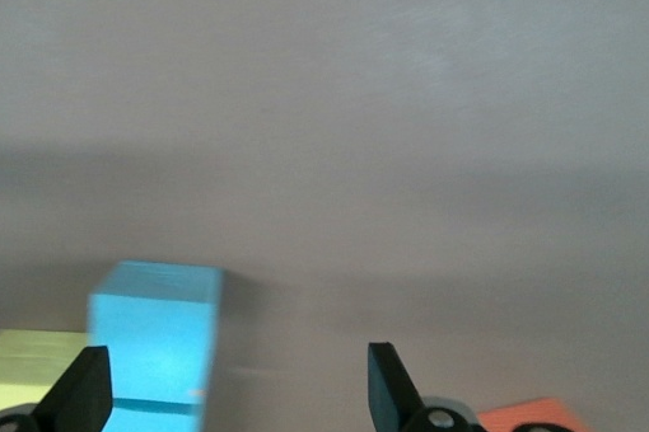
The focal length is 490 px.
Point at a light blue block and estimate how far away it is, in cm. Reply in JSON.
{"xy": [155, 310], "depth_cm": 25.3}
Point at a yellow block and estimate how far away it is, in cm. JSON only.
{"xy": [17, 365], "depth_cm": 28.0}
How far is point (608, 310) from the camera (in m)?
0.330
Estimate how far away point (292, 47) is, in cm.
29.5
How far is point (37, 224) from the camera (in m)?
0.306
